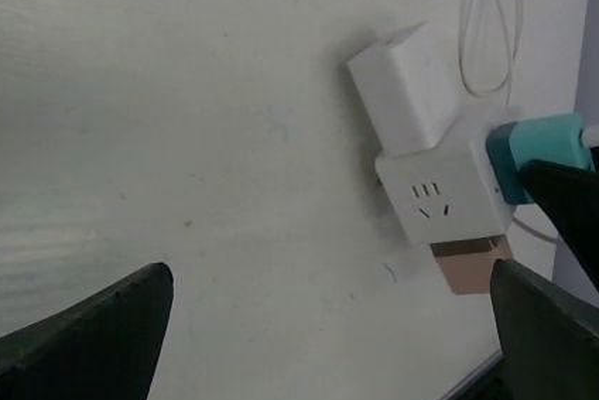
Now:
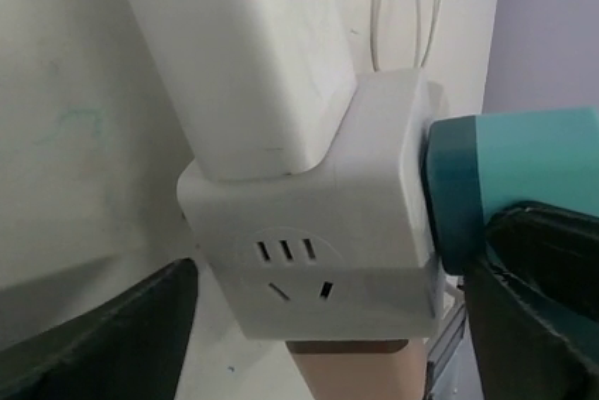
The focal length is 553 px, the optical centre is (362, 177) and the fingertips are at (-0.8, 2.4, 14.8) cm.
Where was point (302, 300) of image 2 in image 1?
[436, 217]
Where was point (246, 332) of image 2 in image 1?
[410, 239]
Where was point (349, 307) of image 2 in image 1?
[459, 219]
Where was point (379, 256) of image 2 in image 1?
[467, 190]
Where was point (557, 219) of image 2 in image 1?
[547, 167]
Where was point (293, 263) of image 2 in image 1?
[429, 196]
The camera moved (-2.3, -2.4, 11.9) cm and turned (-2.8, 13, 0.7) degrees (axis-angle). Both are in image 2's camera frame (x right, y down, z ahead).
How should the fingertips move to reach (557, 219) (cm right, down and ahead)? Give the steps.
Same point in image 1: (547, 167)
Lens distortion: small
With the camera's turn undone = (547, 167) rotated by (2.8, -13, -0.7) degrees = (415, 140)
Parallax in x = 415 − 557 = -142 px
Pixels from centre = 415 − 362 = 53 px
Depth = (focal length × move right − pixels from centre × move ahead) ÷ parallax = (553 × (-2.3) − 53 × 11.9) ÷ (-142) = (-1271.9 − 630.7) ÷ (-142) = -1902.6 ÷ (-142) = 13.4 cm
Right of the camera = (x − centre x) × depth ÷ focal length = (557 − 362) × 13.4 ÷ 553 = 4.7 cm
Down from the camera = (y − centre y) × depth ÷ focal length = (219 − 177) × 13.4 ÷ 553 = 1.0 cm
Offset = (right, down, depth) − fingertips = (4.7, 1.0, 13.4) − (-0.8, 2.4, 14.8) = (5.5, -1.4, -1.4) cm
Between the fingers? no
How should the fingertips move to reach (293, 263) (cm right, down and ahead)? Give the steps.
Same point in image 1: (429, 196)
Lens distortion: small
With the camera's turn undone = (429, 196) rotated by (2.8, -13, -0.7) degrees = (303, 169)
Parallax in y = 169 − 263 = -94 px
Pixels from centre = 169 − 177 = -8 px
Depth = (focal length × move down − pixels from centre × move ahead) ÷ parallax = (553 × (-2.4) − (-8) × 11.9) ÷ (-94) = (-1327.2 − (-95.2)) ÷ (-94) = -1232 ÷ (-94) = 13.1 cm
Right of the camera = (x − centre x) × depth ÷ focal length = (293 − 362) × 13.1 ÷ 553 = -1.6 cm
Down from the camera = (y − centre y) × depth ÷ focal length = (263 − 177) × 13.1 ÷ 553 = 2.0 cm
Offset = (right, down, depth) − fingertips = (-1.6, 2.0, 13.1) − (-0.8, 2.4, 14.8) = (-0.8, -0.4, -1.7) cm
Between the fingers? maybe
